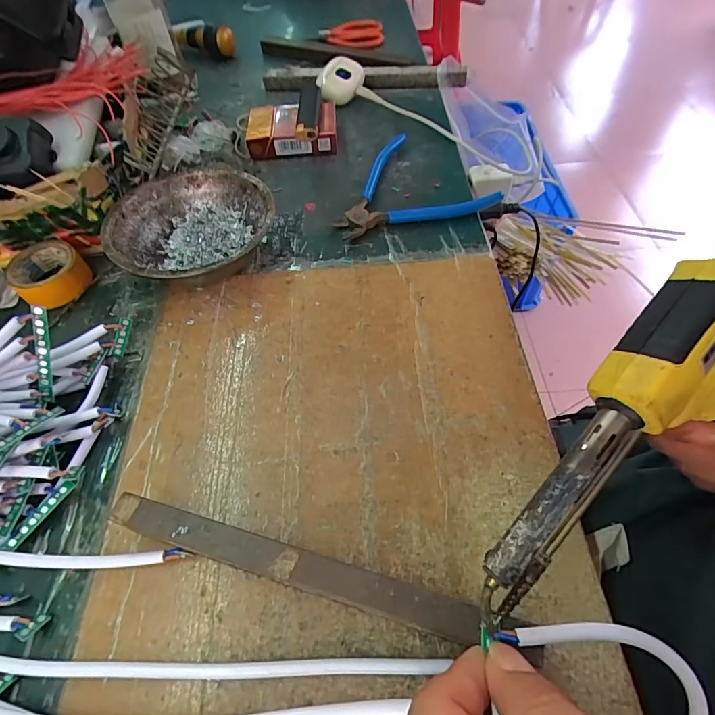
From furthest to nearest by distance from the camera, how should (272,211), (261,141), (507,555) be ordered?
(261,141), (272,211), (507,555)

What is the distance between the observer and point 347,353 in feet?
0.966

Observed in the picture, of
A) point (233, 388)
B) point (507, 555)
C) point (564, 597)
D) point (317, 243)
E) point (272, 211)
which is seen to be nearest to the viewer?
point (507, 555)

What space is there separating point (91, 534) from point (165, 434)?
0.066m

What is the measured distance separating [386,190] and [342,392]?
0.218 meters

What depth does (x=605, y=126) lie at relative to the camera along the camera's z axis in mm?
1963

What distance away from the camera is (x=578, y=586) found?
20.9 centimetres

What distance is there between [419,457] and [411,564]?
5.8cm

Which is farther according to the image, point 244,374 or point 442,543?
point 244,374

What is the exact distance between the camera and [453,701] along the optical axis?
5.43 inches

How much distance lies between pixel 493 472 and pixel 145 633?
0.199 meters

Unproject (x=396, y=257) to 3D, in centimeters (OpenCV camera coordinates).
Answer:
(3.2, -8.2, 34.6)

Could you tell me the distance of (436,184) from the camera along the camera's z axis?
15.61 inches

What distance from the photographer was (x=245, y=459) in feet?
0.836

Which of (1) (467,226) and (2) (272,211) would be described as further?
(1) (467,226)

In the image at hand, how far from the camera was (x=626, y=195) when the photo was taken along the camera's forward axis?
6.913 ft

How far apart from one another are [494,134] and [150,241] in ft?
1.476

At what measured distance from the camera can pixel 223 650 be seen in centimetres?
20.3

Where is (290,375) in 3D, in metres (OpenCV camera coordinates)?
(-0.046, 0.012, 0.286)

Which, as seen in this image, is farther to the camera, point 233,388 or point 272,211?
point 272,211

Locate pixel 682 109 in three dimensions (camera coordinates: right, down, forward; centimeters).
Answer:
(156.6, -119.5, 203.5)

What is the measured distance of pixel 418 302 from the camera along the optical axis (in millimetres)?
315

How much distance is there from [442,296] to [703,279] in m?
0.161
